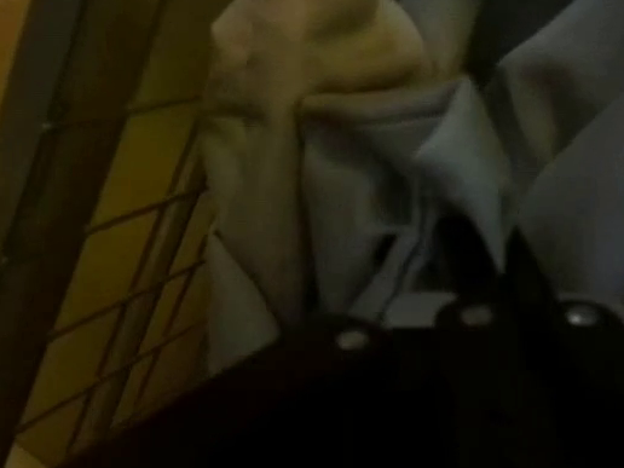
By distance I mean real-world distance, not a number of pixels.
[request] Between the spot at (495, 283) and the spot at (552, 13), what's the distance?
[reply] 0.124 m
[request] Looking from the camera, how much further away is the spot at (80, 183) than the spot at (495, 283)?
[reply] 0.051 m
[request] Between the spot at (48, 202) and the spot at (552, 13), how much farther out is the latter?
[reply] 0.050 m
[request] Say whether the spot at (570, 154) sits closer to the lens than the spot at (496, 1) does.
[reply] yes
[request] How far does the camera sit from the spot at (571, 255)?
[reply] 0.172 m
